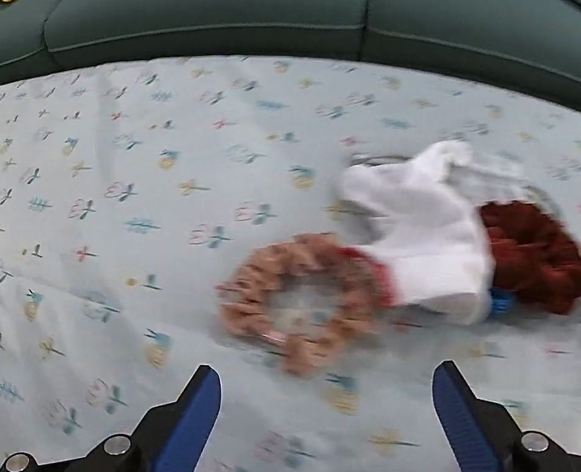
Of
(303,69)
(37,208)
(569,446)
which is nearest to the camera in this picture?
(569,446)

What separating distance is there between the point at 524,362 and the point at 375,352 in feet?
0.291

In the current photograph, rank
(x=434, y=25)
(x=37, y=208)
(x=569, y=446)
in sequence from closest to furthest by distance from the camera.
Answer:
(x=569, y=446), (x=37, y=208), (x=434, y=25)

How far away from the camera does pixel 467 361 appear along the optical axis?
0.576ft

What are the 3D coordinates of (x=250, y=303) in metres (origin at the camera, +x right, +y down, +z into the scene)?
(-0.020, 0.034, 0.188)

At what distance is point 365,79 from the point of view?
303mm

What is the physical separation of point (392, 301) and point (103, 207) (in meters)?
0.192

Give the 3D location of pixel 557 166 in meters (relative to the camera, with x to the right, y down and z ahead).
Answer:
(0.220, -0.064, 0.255)

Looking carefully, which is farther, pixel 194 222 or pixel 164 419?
pixel 194 222

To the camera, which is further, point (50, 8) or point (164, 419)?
point (50, 8)

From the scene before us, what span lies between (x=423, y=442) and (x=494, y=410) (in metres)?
0.095

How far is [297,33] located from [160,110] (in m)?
0.460

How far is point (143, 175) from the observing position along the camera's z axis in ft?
0.809

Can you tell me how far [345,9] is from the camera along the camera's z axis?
0.603 metres

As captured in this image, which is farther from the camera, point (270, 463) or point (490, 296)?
point (490, 296)

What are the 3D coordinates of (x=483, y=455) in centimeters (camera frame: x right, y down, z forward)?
(4.3, 5.0, 6.7)

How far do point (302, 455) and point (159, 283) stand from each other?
11.9 centimetres

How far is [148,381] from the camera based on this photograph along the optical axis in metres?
0.174

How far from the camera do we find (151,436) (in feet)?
0.251

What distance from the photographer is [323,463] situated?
15.2cm

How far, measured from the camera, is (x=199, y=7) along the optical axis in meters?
0.607

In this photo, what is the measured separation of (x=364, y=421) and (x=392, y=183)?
0.419 feet

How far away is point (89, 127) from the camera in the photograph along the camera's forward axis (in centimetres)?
27.8
